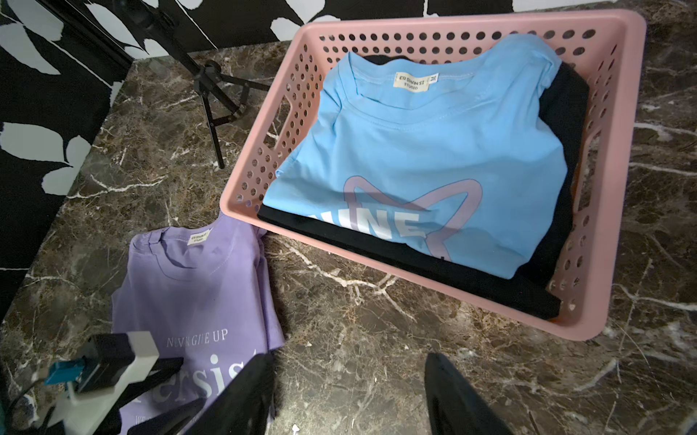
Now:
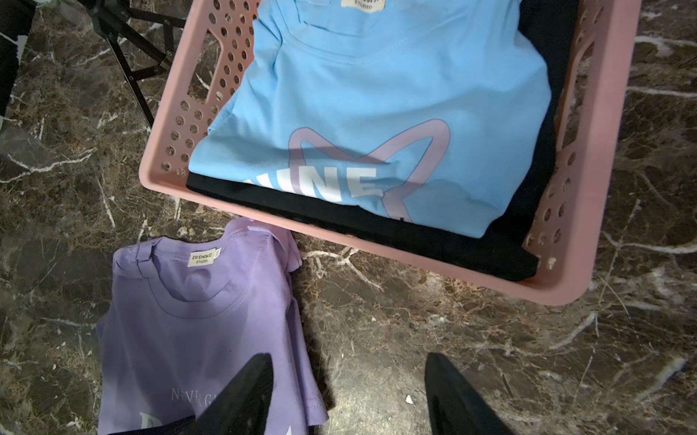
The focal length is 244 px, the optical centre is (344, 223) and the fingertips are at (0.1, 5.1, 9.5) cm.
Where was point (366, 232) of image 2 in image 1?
[410, 266]
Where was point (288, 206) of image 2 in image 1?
[344, 239]
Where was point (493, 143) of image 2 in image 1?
[518, 202]
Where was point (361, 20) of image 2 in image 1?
[408, 97]
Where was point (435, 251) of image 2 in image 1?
[471, 287]
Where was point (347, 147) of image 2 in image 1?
[393, 194]
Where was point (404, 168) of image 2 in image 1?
[443, 216]
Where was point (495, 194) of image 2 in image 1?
[521, 244]
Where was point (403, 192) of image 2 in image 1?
[443, 235]
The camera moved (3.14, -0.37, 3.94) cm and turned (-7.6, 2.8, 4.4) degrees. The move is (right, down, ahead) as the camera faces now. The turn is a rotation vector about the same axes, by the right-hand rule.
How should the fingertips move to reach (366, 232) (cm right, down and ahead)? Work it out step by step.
Same point in image 1: (410, 266)
Lens distortion: small
Corrected for the turn = (410, 266) rotated by (7.6, -2.8, -4.4) degrees = (398, 228)
Shift in x = 398 - 366 = 32 px
Pixels from centre = 398 - 344 = 54 px
Depth = (focal length × move right - pixels from centre × move ahead) / shift = (244 × 3.14 - 54 × 3.94) / 32 = (766.16 - 212.76) / 32 = 553.4 / 32 = 17.3 cm
Right of the camera = (x - centre x) × depth / focal length = (366 - 344) × 17.3 / 244 = 1.6 cm
Down from the camera = (y - centre y) × depth / focal length = (232 - 223) × 17.3 / 244 = 0.6 cm
Offset = (right, down, depth) - fingertips = (1.6, 0.6, 17.3) - (0.1, 5.1, 9.5) = (1.5, -4.5, 7.8) cm
If I closed now, would that point be between the fingertips? no
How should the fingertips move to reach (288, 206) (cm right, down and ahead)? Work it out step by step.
Same point in image 1: (344, 239)
Lens distortion: small
Corrected for the turn = (344, 239) rotated by (7.6, -2.8, -4.4) degrees = (332, 207)
Shift in x = 332 - 288 = 44 px
Pixels from centre = 332 - 344 = -12 px
Depth = (focal length × move right - pixels from centre × move ahead) / shift = (244 × 3.14 - (-12) × 3.94) / 44 = (766.16 - (-47.28)) / 44 = 813.44 / 44 = 18.5 cm
Right of the camera = (x - centre x) × depth / focal length = (288 - 344) × 18.5 / 244 = -4.2 cm
Down from the camera = (y - centre y) × depth / focal length = (206 - 223) × 18.5 / 244 = -1.3 cm
Offset = (right, down, depth) - fingertips = (-4.2, -1.3, 18.5) - (0.1, 5.1, 9.5) = (-4.3, -6.4, 9.0) cm
If I closed now, would that point be between the fingertips? no
